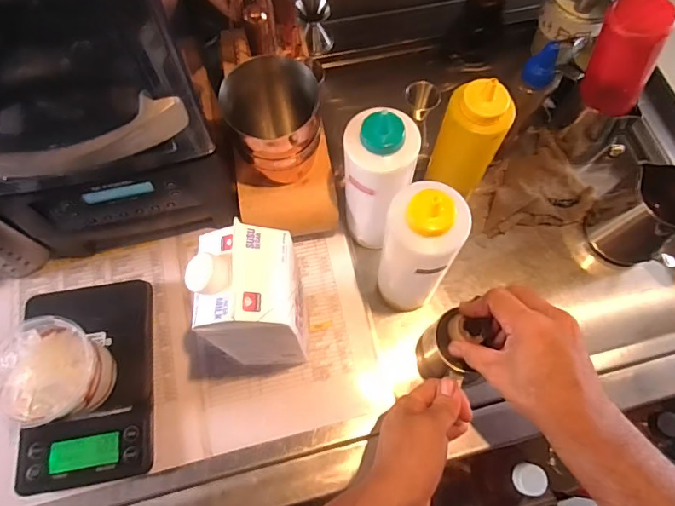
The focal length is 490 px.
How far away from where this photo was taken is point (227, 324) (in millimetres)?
340

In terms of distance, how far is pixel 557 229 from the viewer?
0.62 metres

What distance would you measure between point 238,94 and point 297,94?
0.193 ft

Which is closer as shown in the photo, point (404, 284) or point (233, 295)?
point (233, 295)

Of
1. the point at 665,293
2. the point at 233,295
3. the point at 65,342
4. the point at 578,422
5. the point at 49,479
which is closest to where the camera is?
the point at 233,295

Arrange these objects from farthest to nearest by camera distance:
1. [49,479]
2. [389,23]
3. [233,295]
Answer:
1. [389,23]
2. [49,479]
3. [233,295]

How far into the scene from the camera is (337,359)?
54.4 centimetres

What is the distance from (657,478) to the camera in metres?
0.35

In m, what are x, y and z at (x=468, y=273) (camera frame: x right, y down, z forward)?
(0.161, 0.021, 0.600)

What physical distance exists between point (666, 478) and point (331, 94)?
619 millimetres

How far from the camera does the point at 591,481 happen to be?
0.37 m

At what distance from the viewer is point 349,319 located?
1.846 ft

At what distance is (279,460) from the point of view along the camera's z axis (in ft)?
1.69

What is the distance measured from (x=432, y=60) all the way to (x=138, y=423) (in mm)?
615

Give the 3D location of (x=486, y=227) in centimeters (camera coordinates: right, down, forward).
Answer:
(18.7, -3.6, 61.1)

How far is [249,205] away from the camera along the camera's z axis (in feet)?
1.74

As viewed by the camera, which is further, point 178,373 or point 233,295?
point 178,373

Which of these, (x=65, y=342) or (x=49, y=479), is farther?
(x=49, y=479)

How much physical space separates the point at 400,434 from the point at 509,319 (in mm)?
131

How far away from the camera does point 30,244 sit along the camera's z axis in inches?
21.46

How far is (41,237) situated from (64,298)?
0.07m

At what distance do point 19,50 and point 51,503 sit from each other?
1.438ft

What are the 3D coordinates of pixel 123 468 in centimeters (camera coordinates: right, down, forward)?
(-20.6, 20.4, 50.1)
